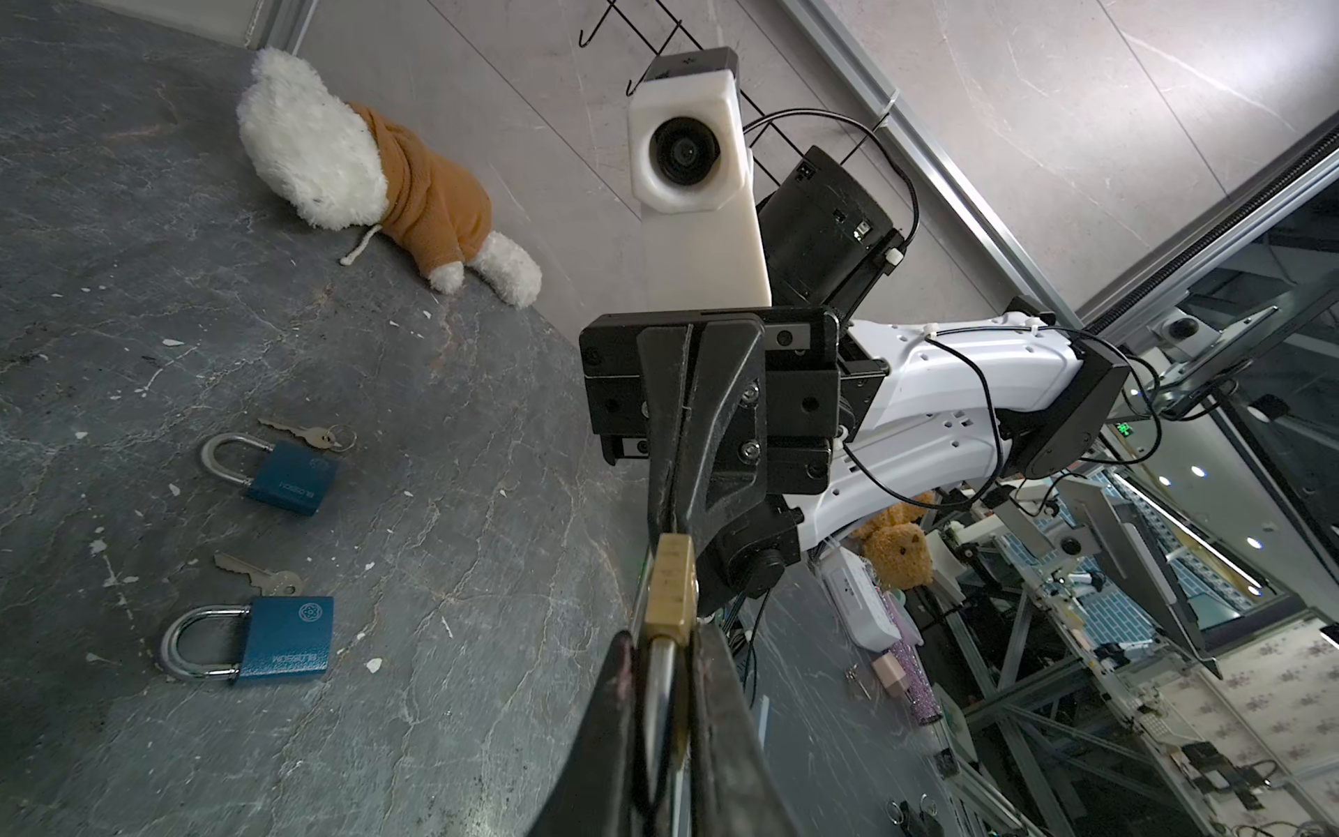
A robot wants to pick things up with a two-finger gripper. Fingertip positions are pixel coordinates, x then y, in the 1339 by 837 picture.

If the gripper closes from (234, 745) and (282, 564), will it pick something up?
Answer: Yes

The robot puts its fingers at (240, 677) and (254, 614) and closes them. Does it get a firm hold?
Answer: No

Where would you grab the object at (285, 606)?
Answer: [[231, 715], [261, 585]]

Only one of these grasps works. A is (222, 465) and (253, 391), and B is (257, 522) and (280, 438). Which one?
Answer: B

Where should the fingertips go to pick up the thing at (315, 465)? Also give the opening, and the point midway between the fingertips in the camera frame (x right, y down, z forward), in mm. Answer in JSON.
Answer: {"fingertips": [[234, 522], [295, 435]], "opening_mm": 67, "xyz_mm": [-238, 44, 277]}

